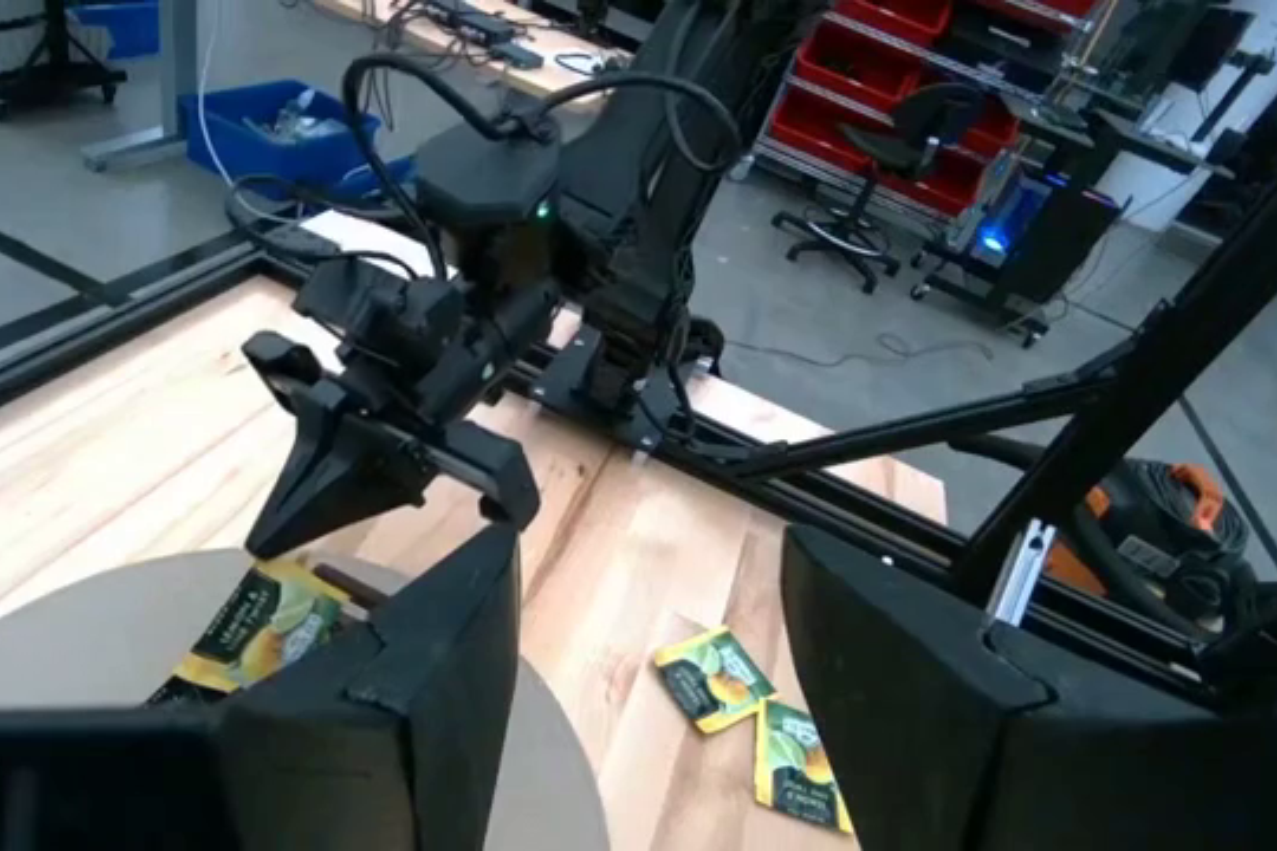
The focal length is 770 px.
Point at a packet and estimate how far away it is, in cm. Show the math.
Location: (712, 677)
Endpoints: (683, 641), (742, 718)
Size in pixels = √((742 − 683)² + (718 − 641)²) = 97 px
Real size ≈ 6.5 cm
Depth = focal length × real size / size in pixels = 770 × 6.5 / 97 = 51.6 cm
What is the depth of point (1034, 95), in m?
3.635
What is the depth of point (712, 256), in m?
3.456
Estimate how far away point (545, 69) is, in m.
1.925
